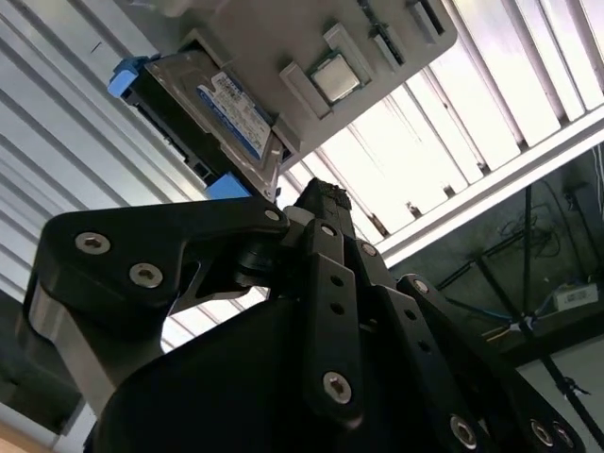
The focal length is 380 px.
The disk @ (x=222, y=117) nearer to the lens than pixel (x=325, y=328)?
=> No.
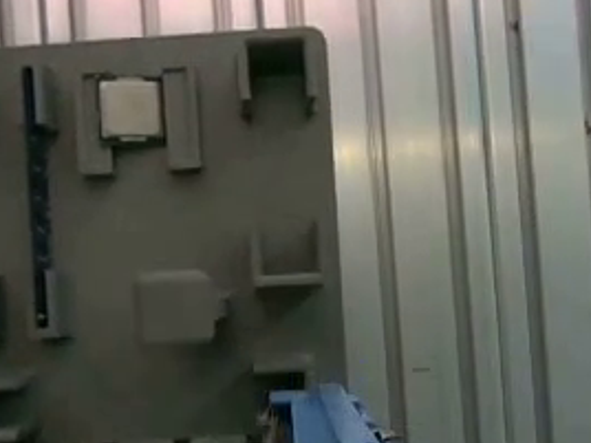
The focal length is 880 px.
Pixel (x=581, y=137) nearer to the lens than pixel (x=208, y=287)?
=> No.
